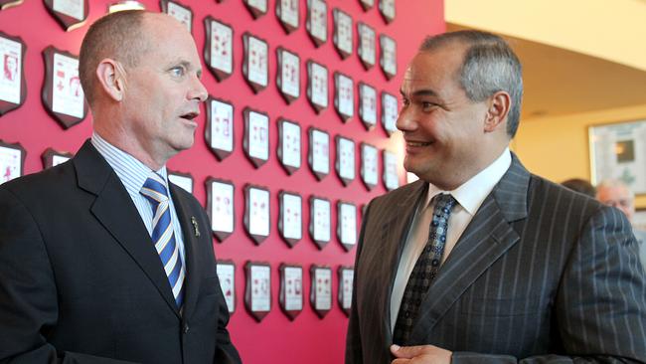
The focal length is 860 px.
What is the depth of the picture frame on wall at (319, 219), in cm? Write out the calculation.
Endpoints: (320, 197), (320, 249)
Real span ≈ 23.4 cm
Span in the image = 249 − 197 = 52 px
Distance from the camera = focal length × real span ÷ span in the image = 860 × 23.4 ÷ 52 = 387.0 cm
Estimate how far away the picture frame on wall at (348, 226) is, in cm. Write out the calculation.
Endpoints: (347, 202), (347, 250)
Real span ≈ 23.1 cm
Span in the image = 250 − 202 = 48 px
Distance from the camera = focal length × real span ÷ span in the image = 860 × 23.1 ÷ 48 = 413.9 cm
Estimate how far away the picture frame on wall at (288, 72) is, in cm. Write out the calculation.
Endpoints: (288, 50), (288, 103)
Real span ≈ 23.0 cm
Span in the image = 103 − 50 = 53 px
Distance from the camera = focal length × real span ÷ span in the image = 860 × 23.0 ÷ 53 = 373.2 cm
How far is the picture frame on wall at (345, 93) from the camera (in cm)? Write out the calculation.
Endpoints: (343, 74), (344, 121)
Real span ≈ 23.2 cm
Span in the image = √((344 − 343)² + (121 − 74)²) = 47 px
Distance from the camera = focal length × real span ÷ span in the image = 860 × 23.2 ÷ 47 = 424.5 cm
